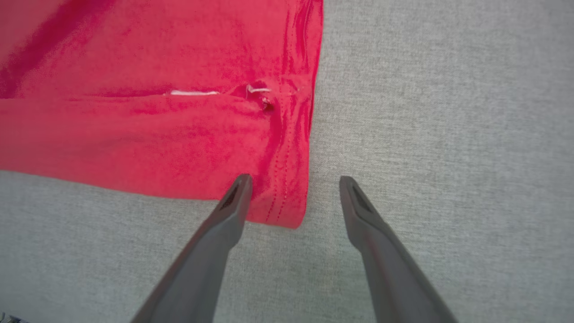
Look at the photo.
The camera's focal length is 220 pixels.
How far apart, point to point, are the garment at (179, 135) and the spot at (497, 262)? (in metres) Answer: ~0.192m
Depth reading at the garment at (179, 135)? (in metres) Answer: I'd estimate 0.130m.
What is the distance between the camera and the spot at (344, 148)? (in metres) Answer: The camera is 0.126m from the spot at (344, 148).
How far apart are the spot at (84, 205) and the spot at (521, 100) in real space, point to point? (in metres) Answer: Looks like 0.281m.
What's the depth of the spot at (363, 302) in this frame? (in metres) Answer: Close to 0.119m.
